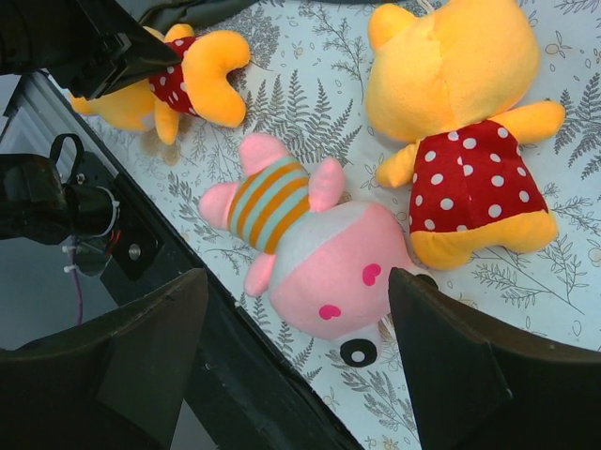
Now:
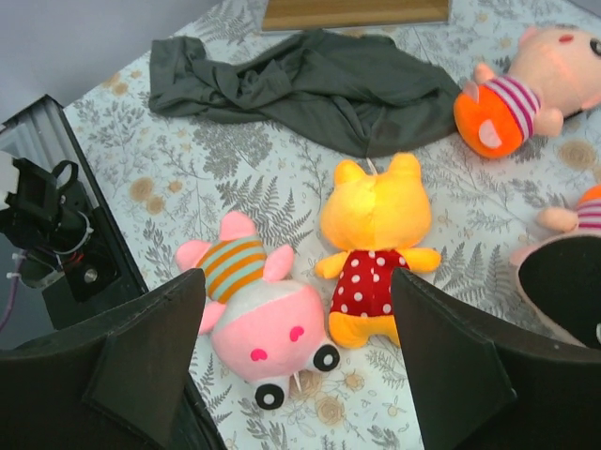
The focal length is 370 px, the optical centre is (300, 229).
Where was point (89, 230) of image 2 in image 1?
[115, 203]
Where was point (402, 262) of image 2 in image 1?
[503, 134]
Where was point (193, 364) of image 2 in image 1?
[264, 322]
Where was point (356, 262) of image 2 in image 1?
[432, 154]
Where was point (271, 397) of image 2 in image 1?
[360, 353]
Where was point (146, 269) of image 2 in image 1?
[185, 230]
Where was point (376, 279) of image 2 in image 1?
[468, 172]
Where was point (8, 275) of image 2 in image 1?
[66, 269]
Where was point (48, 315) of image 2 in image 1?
[113, 300]
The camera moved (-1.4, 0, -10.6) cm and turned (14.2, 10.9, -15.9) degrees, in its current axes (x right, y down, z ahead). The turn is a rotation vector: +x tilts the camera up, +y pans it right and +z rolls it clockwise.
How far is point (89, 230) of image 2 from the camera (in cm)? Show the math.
In image 1: (115, 203)
Lens distortion: small
Without the rotation = (115, 203) rotated by (-14.2, -10.9, 15.9) degrees = (22, 230)
Parallax in x = 22 - 89 = -67 px
Pixels from centre = 22 - 300 = -278 px
Depth = (focal length × move right - pixels from centre × move ahead) / parallax = (370 × (-1.4) - (-278) × (-10.6)) / (-67) = (-518 - 2946.8) / (-67) = -3464.8 / (-67) = 51.7 cm
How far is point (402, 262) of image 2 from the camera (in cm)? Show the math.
In image 1: (503, 134)
Lens distortion: small
Without the rotation = (503, 134) rotated by (-14.2, -10.9, 15.9) degrees = (422, 275)
Parallax in x = 422 - 402 = 20 px
Pixels from centre = 422 - 300 = 122 px
Depth = (focal length × move right - pixels from centre × move ahead) / parallax = (370 × (-1.4) - 122 × (-10.6)) / 20 = (-518 - (-1293.2)) / 20 = 775.2 / 20 = 38.8 cm
